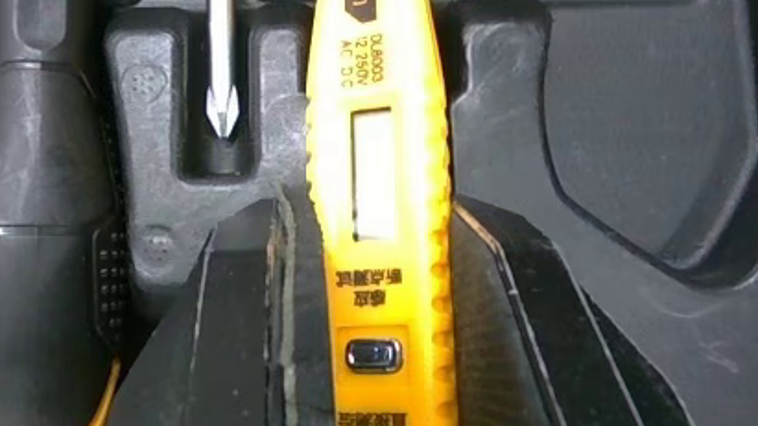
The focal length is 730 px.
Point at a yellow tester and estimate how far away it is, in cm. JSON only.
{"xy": [379, 159], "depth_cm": 9.4}
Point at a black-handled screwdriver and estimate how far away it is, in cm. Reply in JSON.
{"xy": [34, 244], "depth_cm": 9.5}
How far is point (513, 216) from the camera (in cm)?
8.8
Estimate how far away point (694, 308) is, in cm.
11.0
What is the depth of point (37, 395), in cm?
9.4
